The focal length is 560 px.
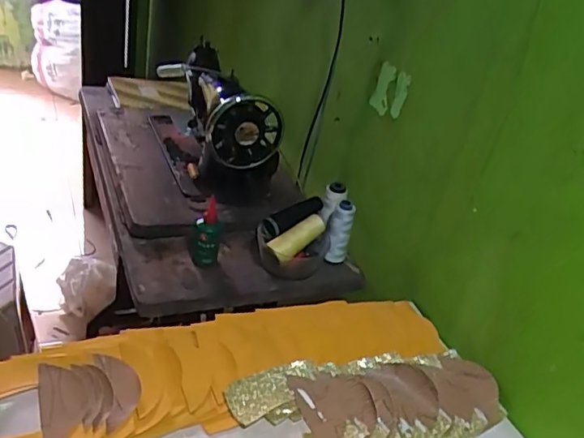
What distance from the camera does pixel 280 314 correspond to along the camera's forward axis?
0.819m

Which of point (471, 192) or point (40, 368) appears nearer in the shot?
point (40, 368)

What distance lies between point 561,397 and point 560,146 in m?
0.302

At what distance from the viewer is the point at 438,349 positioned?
0.816m

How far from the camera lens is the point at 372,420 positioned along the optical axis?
692 mm

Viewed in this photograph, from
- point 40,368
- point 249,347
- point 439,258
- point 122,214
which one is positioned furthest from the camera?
point 122,214

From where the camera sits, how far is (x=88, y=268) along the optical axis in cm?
177.2

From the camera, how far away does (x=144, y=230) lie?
95.1 cm

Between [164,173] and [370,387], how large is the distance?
635mm

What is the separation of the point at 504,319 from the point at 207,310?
1.411 feet

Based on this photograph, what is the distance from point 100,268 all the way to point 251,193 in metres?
0.872

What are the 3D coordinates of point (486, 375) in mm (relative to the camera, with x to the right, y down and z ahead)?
(269, 218, 769)

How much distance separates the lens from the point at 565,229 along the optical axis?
2.142ft

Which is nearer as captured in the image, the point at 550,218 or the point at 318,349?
the point at 550,218

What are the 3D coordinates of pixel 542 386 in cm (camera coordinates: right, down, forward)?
(31.2, 20.9, 69.2)

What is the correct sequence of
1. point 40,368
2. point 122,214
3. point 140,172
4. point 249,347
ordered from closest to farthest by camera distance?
point 40,368, point 249,347, point 122,214, point 140,172

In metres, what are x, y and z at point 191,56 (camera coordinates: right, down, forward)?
(-0.225, -0.366, 1.249)

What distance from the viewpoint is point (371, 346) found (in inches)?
31.82

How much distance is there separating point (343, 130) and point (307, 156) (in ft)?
0.383

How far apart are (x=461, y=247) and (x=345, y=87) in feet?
1.459

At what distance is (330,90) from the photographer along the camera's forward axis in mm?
1129

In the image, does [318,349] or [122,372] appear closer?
[122,372]

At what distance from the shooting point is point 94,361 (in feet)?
2.204
